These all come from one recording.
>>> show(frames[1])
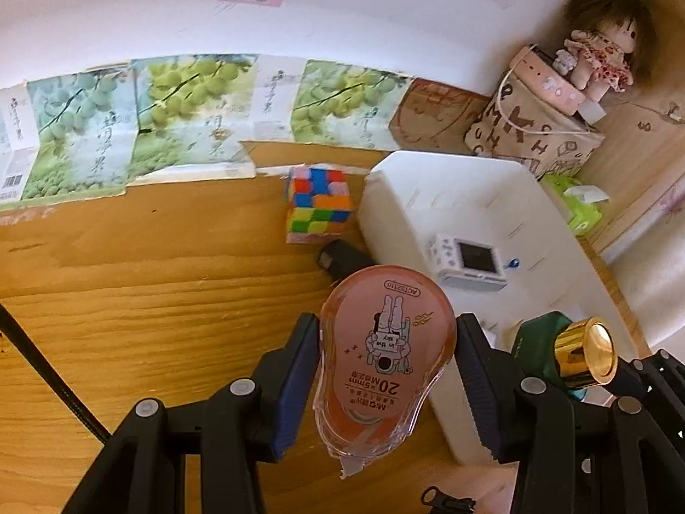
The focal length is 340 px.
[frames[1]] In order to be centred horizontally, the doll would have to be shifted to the left.
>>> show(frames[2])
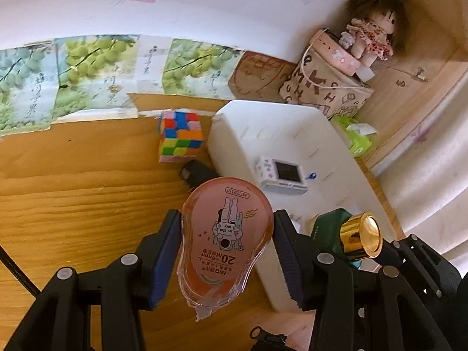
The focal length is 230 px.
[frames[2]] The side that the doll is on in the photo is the right.
